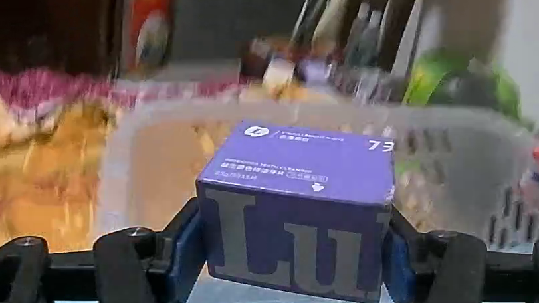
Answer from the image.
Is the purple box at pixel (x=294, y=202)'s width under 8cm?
yes
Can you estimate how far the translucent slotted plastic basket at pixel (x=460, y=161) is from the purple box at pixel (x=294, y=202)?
about 24.9cm
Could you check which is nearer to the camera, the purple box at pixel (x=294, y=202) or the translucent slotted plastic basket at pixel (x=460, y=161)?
the purple box
